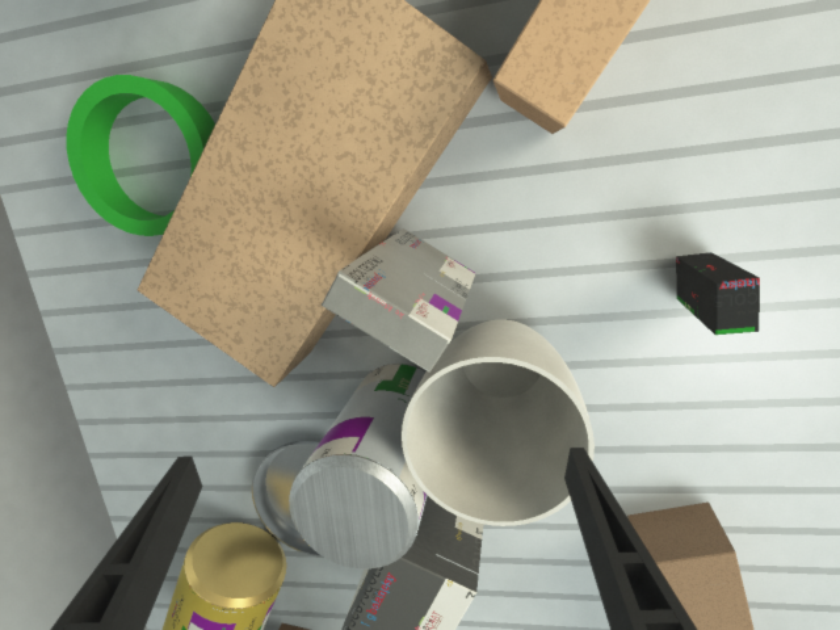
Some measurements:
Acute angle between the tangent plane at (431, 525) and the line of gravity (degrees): 0 degrees
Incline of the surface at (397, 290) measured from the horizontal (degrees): 90 degrees
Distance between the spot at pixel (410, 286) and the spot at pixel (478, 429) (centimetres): 12.3 cm
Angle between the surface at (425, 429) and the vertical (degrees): 4 degrees
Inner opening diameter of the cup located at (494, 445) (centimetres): 8.4 cm
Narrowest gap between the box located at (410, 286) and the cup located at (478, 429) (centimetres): 0.7 cm
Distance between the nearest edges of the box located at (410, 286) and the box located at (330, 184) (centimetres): 0.6 cm
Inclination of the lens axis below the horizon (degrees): 70 degrees
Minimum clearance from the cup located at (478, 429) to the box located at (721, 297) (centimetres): 6.9 cm
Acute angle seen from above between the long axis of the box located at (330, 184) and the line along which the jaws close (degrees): 54 degrees
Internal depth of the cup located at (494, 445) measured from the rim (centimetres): 10.5 cm
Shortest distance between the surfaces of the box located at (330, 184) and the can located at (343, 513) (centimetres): 4.1 cm
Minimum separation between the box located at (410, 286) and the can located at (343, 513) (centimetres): 5.8 cm
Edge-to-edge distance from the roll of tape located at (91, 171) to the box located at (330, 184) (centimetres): 0.6 cm
